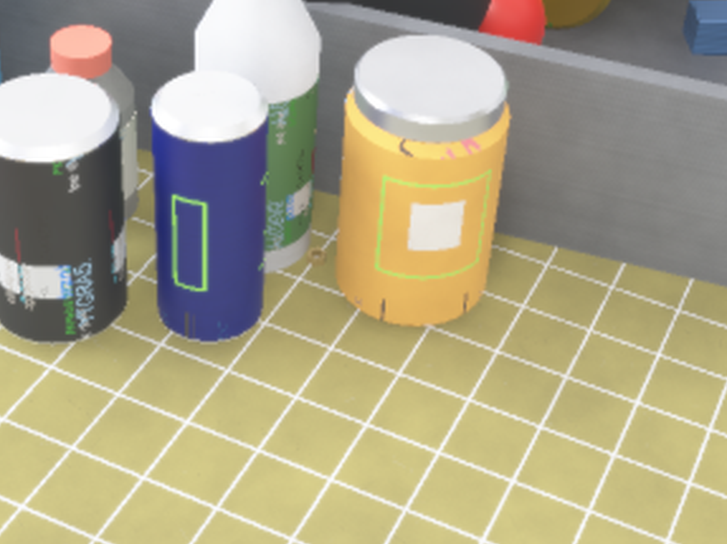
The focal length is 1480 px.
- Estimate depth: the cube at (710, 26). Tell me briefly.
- Estimated at 95.6 cm.
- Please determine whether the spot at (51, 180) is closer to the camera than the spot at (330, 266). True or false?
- True.
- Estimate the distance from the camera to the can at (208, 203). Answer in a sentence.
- The can at (208, 203) sits about 68.7 cm away.
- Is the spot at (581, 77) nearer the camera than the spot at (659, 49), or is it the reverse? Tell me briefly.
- Going with the spot at (581, 77).
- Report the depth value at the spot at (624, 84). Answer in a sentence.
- I'd estimate 74.1 cm.
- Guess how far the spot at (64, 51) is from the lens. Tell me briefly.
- Somewhere near 75.0 cm.
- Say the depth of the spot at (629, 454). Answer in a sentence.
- The camera is 71.2 cm from the spot at (629, 454).
